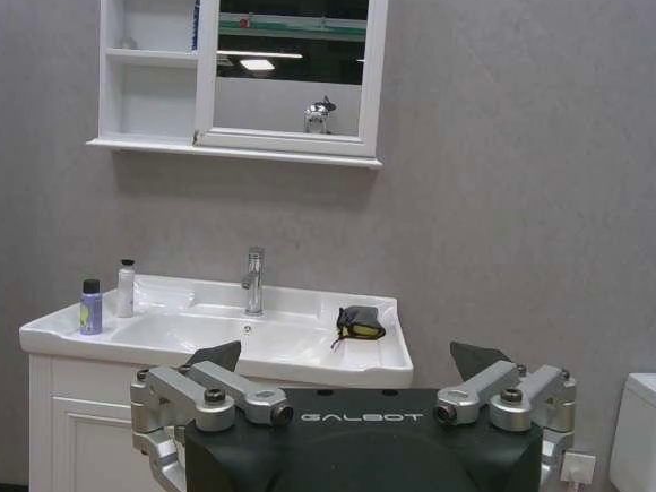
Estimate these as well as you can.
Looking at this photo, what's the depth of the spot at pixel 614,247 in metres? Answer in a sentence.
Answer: The depth is 1.24 m.
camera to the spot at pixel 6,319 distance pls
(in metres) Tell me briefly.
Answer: 1.40 m, roughly.
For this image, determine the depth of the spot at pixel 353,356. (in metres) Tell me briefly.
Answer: About 1.02 m from the camera.
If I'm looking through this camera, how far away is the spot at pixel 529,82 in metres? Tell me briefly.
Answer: Estimated at 1.20 m.
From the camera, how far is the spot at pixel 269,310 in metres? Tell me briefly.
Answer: Depth: 1.30 m.
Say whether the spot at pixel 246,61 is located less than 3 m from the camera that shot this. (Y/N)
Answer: Y.
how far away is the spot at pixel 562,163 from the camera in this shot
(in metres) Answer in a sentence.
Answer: It's about 1.22 m away.
